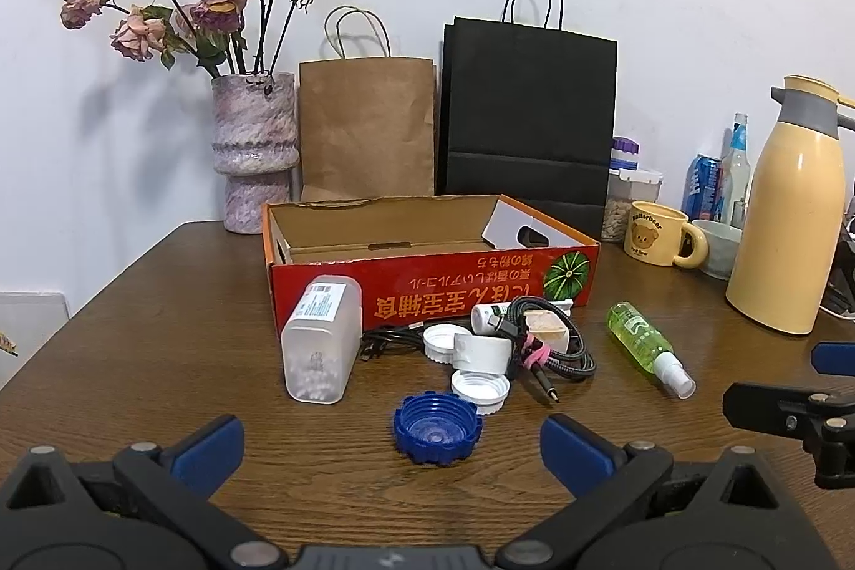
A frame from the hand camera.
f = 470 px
- To place a cup beside the blue cap near column 435, row 428 on the side away from the bear mug, should it go right or left of the blue cap near column 435, row 428 in the image?
[A] right
[B] left
- B
- Suppose the white cap near column 668, row 367 got nudged directly away from the blue cap near column 435, row 428. Would it move to the right or left in the image?
[A] right
[B] left
- A
